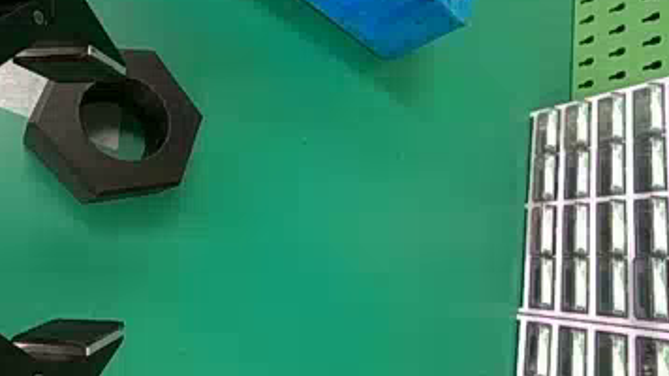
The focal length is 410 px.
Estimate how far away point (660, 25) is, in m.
0.700
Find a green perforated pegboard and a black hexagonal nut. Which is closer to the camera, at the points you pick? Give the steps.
Green perforated pegboard: pixel (639, 8), depth ~ 73.5 cm
Black hexagonal nut: pixel (102, 177), depth ~ 22.6 cm
Comparison: 22.6 < 73.5
Closer to the camera: black hexagonal nut
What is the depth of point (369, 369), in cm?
40.0
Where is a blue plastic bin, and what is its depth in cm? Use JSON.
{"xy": [399, 8], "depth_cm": 37.3}
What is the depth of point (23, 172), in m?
0.246
